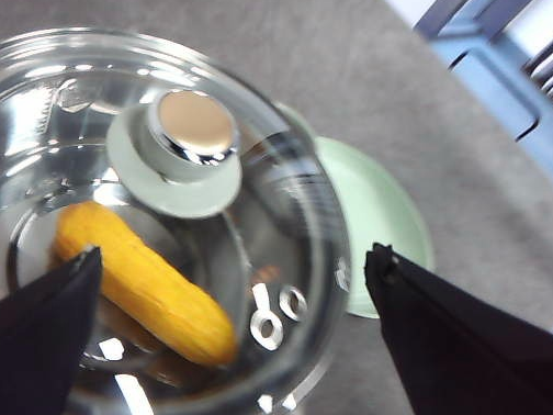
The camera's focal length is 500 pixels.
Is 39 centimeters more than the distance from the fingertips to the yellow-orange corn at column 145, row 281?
yes
